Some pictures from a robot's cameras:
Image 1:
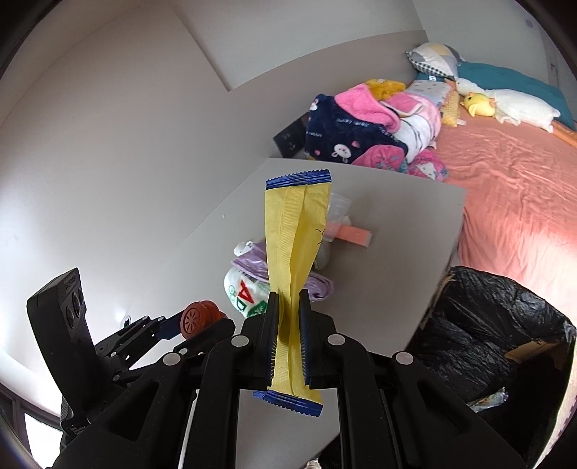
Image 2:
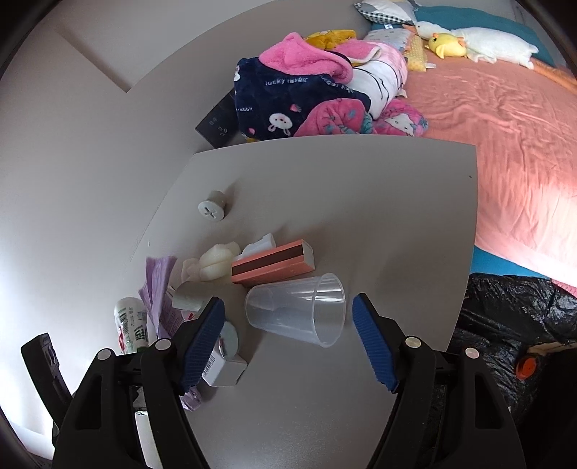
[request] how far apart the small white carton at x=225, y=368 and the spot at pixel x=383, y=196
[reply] roughly 174 millimeters
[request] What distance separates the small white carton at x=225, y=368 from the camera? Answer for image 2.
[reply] roughly 136 millimeters
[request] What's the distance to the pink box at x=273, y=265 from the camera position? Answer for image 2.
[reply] roughly 158 millimeters
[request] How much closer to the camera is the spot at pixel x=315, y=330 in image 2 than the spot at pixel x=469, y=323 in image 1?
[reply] 173 millimeters
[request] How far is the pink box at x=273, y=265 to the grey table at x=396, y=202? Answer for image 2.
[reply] roughly 104 millimeters
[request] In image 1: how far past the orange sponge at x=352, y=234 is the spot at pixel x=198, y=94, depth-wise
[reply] roughly 116 millimeters
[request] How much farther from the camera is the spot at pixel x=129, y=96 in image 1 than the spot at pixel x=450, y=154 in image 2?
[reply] 150 millimeters
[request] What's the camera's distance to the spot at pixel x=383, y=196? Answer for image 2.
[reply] roughly 160 millimeters
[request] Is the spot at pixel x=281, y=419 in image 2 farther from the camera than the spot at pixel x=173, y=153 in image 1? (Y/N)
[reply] N
